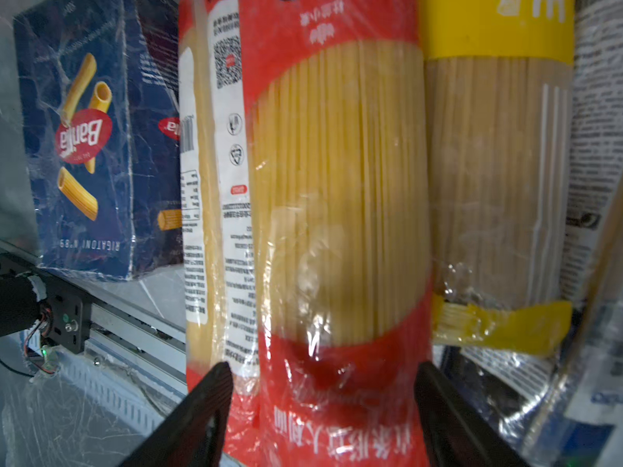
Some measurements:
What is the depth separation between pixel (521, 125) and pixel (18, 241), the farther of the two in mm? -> about 271 millimetres
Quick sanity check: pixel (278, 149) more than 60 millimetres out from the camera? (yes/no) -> yes
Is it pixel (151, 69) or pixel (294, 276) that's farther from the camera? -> pixel (151, 69)
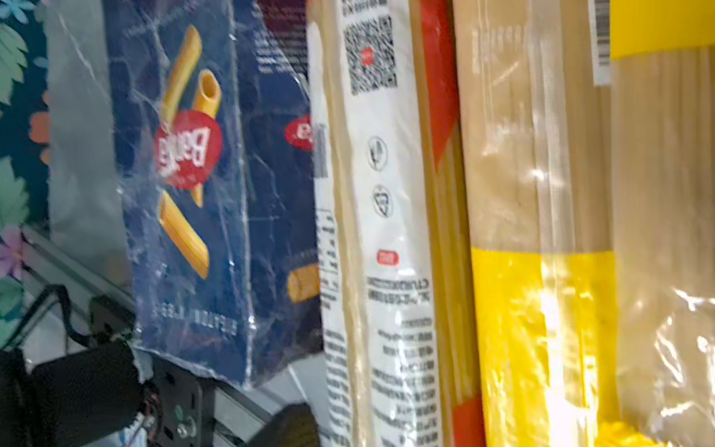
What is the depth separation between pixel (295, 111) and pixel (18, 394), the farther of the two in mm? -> about 222 millimetres
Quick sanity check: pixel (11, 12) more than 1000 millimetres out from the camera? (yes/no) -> no
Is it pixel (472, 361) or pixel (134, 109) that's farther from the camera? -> pixel (134, 109)
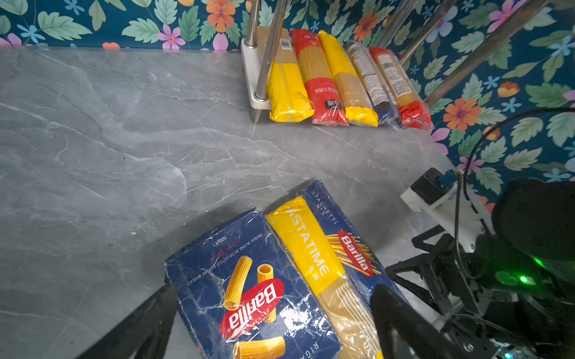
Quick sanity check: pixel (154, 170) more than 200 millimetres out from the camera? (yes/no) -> yes
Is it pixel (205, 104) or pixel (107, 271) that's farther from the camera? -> pixel (205, 104)
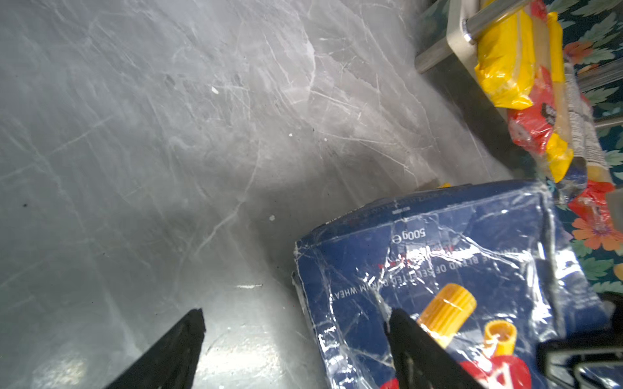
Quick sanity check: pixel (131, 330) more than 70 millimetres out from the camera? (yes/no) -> yes
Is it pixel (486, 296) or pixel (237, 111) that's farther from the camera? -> pixel (237, 111)
